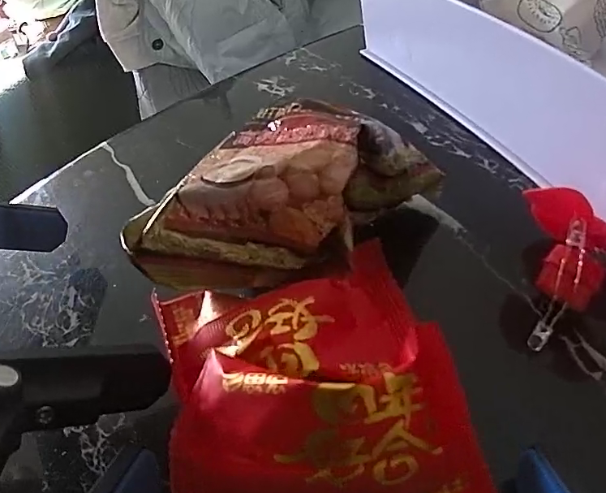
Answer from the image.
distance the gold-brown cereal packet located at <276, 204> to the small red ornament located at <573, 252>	8.7 cm
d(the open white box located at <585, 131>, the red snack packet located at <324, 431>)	13.0 cm
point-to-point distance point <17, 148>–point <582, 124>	99.1 cm
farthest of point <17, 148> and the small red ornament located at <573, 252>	point <17, 148>
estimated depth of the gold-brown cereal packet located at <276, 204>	13.8 cm
